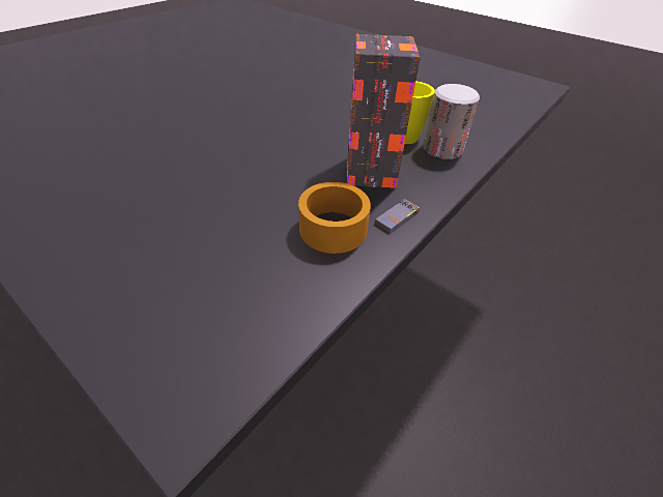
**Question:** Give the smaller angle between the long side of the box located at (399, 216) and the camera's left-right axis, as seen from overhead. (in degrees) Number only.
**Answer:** 45

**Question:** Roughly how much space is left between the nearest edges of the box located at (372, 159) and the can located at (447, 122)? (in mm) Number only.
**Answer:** 69

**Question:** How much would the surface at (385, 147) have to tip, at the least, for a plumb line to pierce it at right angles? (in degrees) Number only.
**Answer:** 90

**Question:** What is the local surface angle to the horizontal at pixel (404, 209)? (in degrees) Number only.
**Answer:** 1

